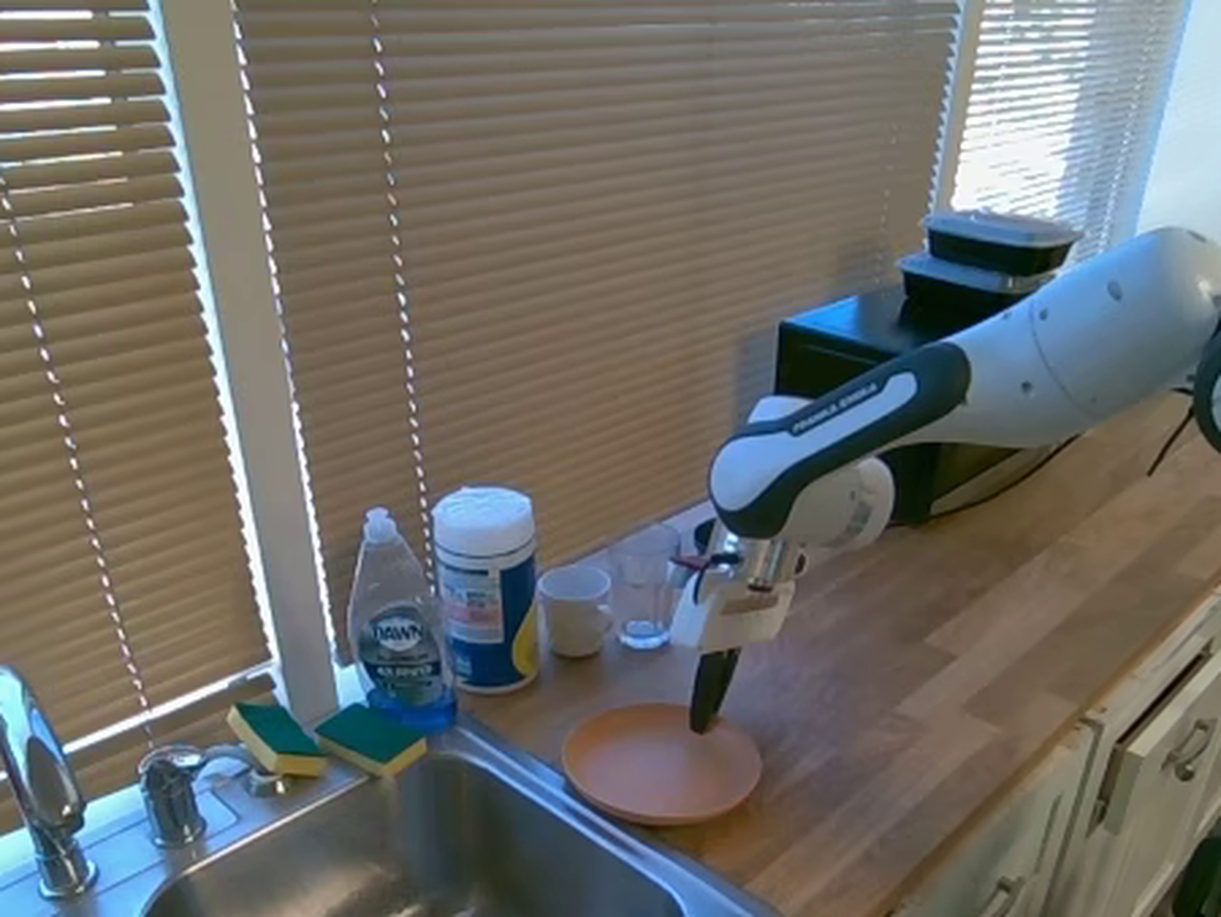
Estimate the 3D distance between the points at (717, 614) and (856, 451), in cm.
23.8
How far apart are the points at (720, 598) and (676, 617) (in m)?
0.04
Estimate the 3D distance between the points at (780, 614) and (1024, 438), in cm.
38.9
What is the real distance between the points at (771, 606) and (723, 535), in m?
0.12
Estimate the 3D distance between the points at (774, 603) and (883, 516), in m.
0.20
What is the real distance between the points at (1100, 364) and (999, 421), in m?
0.08
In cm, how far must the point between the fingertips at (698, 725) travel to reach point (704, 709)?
2.5
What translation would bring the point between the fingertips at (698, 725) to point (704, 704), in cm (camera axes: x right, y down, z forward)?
0.4, -2.4, -1.9
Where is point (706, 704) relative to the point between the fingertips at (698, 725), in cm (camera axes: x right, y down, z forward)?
0.6, -2.4, -2.1
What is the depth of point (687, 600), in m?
1.04
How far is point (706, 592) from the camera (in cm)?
103.0
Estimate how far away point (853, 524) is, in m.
0.98
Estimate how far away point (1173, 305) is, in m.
0.72
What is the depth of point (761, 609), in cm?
113.1
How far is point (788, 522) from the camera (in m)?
0.94
